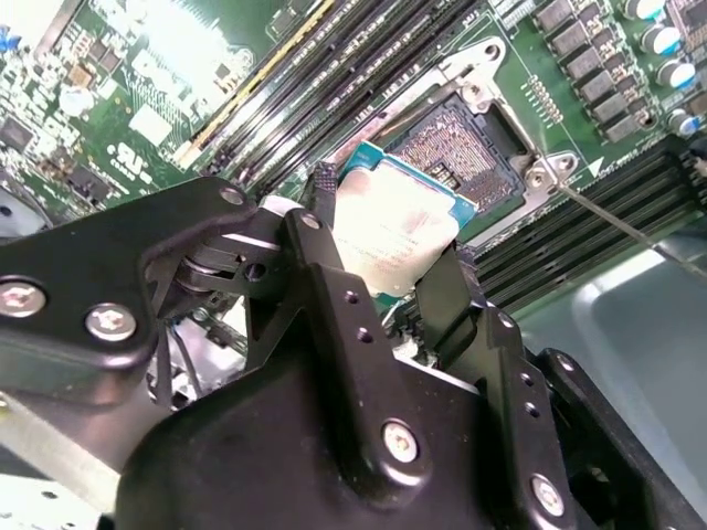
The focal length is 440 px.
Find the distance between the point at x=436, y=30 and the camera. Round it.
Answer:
~0.15m.
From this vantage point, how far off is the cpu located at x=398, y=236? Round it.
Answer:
~0.15m.
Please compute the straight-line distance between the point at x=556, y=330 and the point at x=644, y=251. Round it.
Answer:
~0.05m.
